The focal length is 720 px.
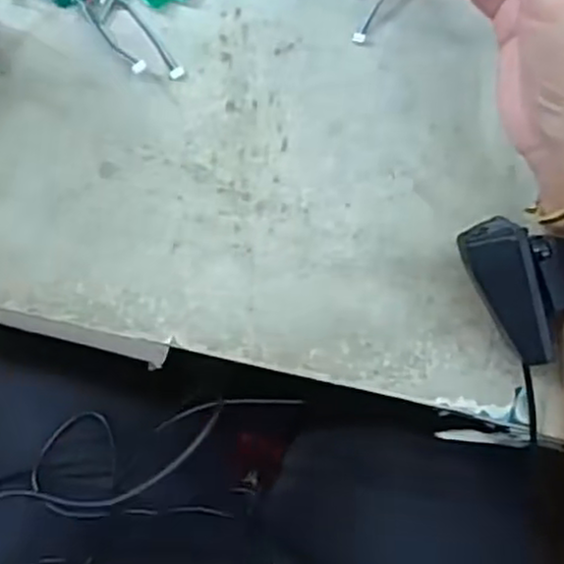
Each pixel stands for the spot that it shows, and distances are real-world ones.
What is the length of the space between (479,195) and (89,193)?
0.208 meters

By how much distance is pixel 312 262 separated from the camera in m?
0.381

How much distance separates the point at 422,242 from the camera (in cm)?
38.4

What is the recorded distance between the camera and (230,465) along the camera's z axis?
538 millimetres

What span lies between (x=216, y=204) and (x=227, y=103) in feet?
0.185

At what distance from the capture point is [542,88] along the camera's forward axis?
29.9 centimetres

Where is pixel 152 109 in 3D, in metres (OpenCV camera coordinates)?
(-0.069, -0.094, 0.389)

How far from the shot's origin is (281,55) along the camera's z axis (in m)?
0.395

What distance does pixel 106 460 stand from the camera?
478 mm

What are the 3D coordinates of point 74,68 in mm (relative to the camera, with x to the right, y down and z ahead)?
(-112, -116, 390)

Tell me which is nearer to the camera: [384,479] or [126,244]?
[126,244]

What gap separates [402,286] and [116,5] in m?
0.218

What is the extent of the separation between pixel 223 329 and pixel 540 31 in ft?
0.675

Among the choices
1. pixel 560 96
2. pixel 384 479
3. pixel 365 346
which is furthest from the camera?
pixel 384 479

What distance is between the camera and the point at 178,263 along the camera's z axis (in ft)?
1.239

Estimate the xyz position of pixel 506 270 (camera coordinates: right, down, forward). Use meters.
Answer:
(0.105, -0.006, 0.334)

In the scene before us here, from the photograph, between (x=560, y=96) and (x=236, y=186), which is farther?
(x=236, y=186)

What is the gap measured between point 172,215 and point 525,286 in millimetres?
181

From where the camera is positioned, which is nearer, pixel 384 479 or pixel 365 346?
pixel 365 346

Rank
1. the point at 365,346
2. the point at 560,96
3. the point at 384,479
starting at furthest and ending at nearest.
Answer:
the point at 384,479 → the point at 365,346 → the point at 560,96

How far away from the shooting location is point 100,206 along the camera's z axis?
38.1 centimetres

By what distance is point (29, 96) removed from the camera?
1.272 ft

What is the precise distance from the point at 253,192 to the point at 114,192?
2.86 inches
